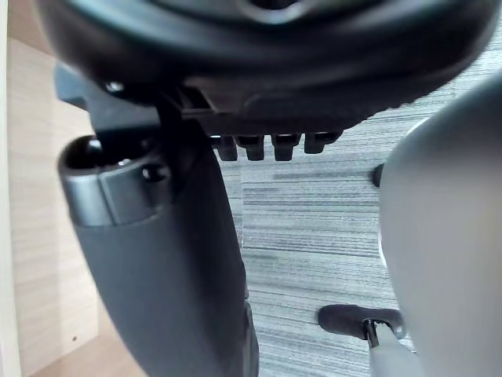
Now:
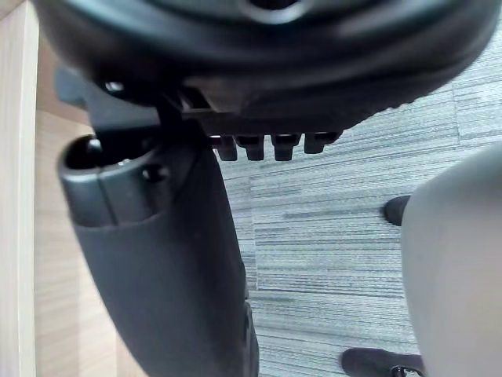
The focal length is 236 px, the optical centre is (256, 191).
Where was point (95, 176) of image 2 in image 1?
on the gripper
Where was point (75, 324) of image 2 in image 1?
[54, 274]
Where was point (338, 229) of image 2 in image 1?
[326, 191]
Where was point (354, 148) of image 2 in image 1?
hidden
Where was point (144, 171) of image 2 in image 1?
on the gripper
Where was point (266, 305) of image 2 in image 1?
[250, 262]
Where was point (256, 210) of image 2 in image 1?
[245, 168]
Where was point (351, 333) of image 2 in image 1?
[328, 288]
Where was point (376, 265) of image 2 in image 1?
[359, 227]
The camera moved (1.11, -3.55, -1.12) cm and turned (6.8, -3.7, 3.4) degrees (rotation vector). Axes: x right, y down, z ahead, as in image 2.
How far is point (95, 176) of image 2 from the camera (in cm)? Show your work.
In image 1: it moves with the camera, so can't triangulate
Depth by eye ≈ 4.3 cm
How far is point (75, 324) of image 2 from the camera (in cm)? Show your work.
In image 1: (54, 274)
Lens distortion: small
With the camera's turn undone = (54, 274) rotated by (-6.8, 3.7, -3.4) degrees = (76, 313)
Parallax in y = 313 - 324 = -11 px
Pixels from centre = 313 - 191 = 122 px
Depth = (focal length * move down - pixels from centre * move ahead) / parallax = (236 * (-3.55) - 122 * (-1.12)) / (-11) = (-837.8 - (-136.64)) / (-11) = -701.16 / (-11) = 63.7 cm
